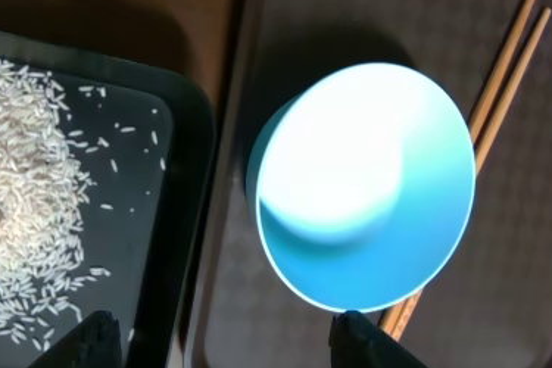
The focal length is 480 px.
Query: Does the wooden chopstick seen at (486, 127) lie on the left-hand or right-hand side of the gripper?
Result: right
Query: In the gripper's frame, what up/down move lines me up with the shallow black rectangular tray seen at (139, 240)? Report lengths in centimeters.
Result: down: 7 centimeters
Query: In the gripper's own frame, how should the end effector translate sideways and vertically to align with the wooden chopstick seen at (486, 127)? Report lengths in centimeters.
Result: right: 16 centimeters, then down: 4 centimeters
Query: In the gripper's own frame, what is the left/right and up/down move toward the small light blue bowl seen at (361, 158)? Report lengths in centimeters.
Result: right: 8 centimeters, then down: 4 centimeters
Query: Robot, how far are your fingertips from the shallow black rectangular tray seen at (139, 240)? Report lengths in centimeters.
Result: roughly 15 centimeters
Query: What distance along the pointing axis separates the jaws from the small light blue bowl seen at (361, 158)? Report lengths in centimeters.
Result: roughly 17 centimeters
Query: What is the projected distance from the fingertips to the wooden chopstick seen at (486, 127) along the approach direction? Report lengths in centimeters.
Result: roughly 21 centimeters
